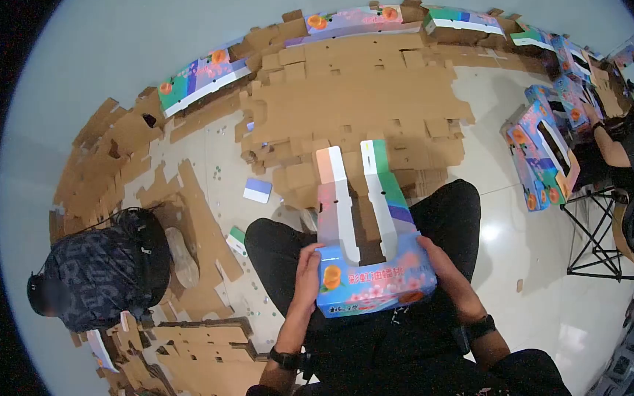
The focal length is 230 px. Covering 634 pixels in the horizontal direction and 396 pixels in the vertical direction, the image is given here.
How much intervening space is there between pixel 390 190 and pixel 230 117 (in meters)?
0.784

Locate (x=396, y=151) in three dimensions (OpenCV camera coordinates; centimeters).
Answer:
(26.4, -15.7, 71.7)

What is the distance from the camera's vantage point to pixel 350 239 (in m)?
0.521

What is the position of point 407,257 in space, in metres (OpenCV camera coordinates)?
(0.187, 0.125, 0.436)

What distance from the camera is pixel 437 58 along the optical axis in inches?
29.03

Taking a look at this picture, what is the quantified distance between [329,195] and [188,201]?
0.687m

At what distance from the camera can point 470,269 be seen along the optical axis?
47.3cm

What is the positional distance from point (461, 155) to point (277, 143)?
0.697 m

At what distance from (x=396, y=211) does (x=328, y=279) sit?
0.257 metres

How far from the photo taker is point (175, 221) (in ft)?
2.961

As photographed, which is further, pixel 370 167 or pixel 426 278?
pixel 370 167

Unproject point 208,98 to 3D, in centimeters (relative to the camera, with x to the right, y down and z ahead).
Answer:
(-57.5, -51.3, 99.9)

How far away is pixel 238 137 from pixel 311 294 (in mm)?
765

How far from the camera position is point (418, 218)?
1.905 ft

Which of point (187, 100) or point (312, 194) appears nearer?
point (312, 194)

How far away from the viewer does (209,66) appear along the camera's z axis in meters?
0.769

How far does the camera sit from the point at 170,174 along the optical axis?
3.171 ft

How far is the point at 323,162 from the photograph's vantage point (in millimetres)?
720

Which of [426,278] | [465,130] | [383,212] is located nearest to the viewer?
[426,278]

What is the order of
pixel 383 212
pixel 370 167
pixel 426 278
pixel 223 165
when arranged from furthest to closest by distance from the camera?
pixel 223 165
pixel 370 167
pixel 383 212
pixel 426 278

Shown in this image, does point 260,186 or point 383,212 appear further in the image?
point 260,186

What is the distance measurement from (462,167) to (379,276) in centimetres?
58.4

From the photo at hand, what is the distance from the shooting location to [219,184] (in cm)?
91.7
